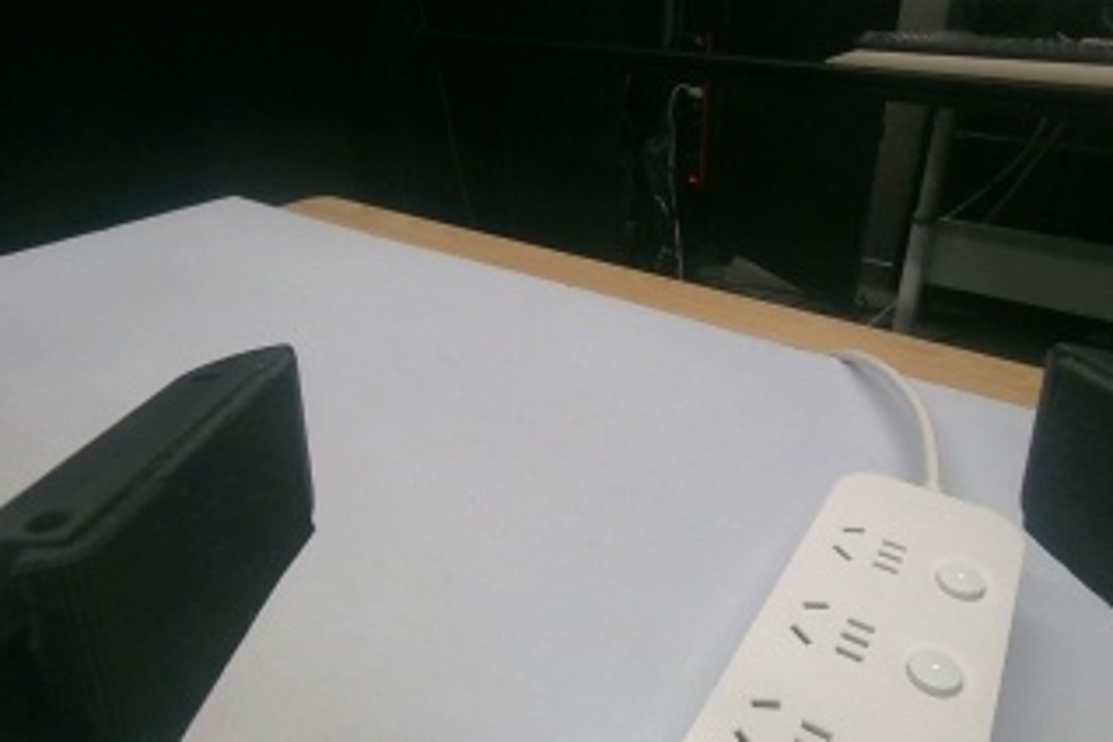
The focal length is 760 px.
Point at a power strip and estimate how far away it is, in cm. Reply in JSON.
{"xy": [869, 656], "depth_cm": 21.9}
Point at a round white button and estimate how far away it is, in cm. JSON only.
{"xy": [936, 677], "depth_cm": 20.9}
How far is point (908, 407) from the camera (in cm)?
40.3
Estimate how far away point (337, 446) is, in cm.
36.5
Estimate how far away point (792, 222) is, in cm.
221.0
